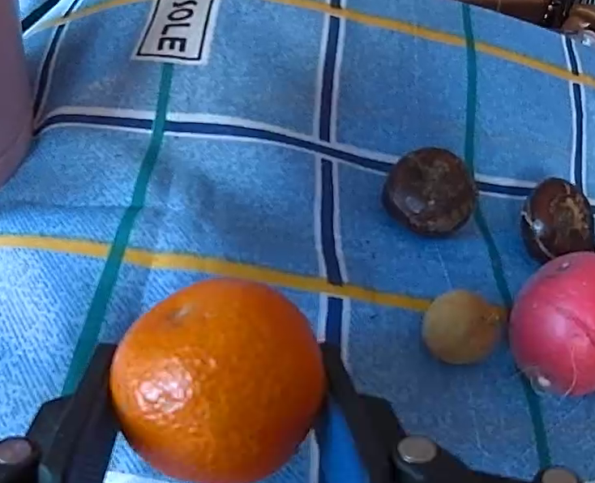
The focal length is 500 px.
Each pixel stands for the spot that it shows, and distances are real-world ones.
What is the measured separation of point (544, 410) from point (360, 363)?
7.5cm

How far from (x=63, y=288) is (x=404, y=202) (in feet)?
0.449

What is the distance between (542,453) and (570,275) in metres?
0.061

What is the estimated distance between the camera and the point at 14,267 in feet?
0.503

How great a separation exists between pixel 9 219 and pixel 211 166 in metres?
0.089

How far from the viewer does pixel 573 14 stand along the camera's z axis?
9.020 ft

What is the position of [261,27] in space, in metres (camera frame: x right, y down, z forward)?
(-0.015, -0.107, 0.231)

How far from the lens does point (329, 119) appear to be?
23.4 cm

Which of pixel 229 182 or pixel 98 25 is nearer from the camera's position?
pixel 229 182

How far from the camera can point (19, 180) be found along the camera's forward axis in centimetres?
19.4

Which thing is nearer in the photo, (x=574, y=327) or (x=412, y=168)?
(x=574, y=327)

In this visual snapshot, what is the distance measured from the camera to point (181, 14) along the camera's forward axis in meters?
0.224

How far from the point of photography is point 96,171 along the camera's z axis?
0.644 feet

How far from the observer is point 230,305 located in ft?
0.329

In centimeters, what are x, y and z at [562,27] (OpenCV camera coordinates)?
(183.4, -138.3, 276.9)

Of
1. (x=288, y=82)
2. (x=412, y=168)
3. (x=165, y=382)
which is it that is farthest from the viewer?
(x=288, y=82)

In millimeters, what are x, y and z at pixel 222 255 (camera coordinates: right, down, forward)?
(-26, 5, 172)

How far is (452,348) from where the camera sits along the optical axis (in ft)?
0.525

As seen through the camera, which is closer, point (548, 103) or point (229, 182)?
point (229, 182)

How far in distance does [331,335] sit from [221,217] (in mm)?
62

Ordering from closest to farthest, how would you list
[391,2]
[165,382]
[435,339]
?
[165,382] < [435,339] < [391,2]

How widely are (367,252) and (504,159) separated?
110mm

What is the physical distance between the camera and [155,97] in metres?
0.216
